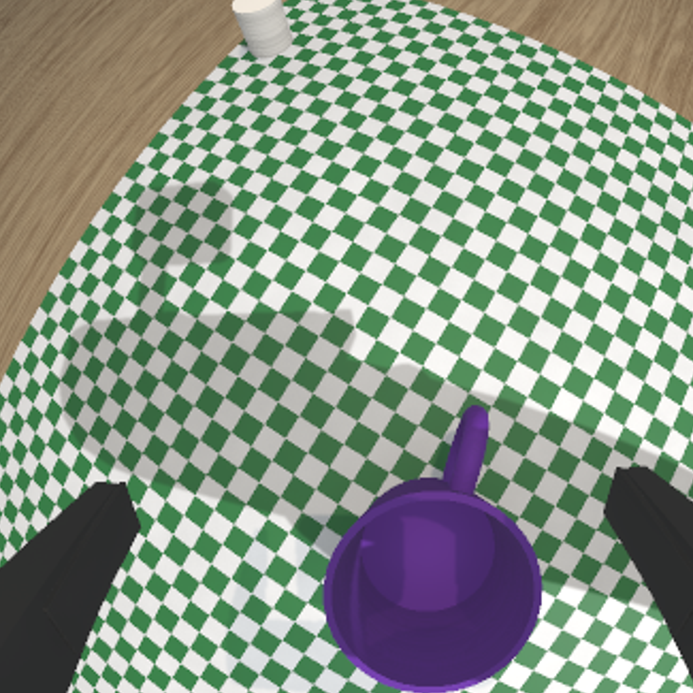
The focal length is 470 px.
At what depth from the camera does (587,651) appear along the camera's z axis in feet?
0.683

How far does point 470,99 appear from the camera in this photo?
299 mm

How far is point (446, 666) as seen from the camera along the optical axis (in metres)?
0.154

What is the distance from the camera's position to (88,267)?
12.35 inches

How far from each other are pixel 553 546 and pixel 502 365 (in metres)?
0.107

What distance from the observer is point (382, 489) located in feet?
0.818

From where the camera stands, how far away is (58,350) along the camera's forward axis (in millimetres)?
302

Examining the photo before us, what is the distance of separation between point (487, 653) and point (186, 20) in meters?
1.747

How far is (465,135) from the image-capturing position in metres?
0.292

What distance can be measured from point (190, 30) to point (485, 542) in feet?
5.318

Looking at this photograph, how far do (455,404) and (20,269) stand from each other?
4.401ft

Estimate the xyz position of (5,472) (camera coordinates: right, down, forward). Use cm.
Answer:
(-26.3, 9.1, 28.9)

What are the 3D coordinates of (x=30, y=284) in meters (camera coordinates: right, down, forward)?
(-0.869, -0.179, 1.100)

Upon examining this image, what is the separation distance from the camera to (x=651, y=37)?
3.325 feet
